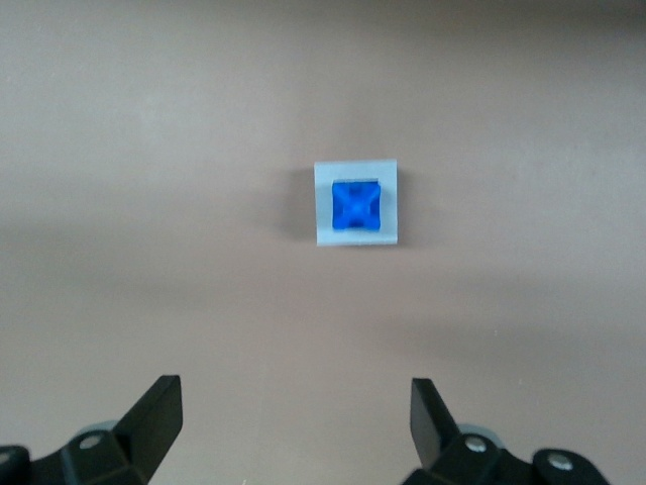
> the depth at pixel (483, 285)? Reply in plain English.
It's about 51.4 centimeters away.
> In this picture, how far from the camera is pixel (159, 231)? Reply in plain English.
Maybe 52.7 centimeters.
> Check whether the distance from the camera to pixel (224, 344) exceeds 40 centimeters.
Yes
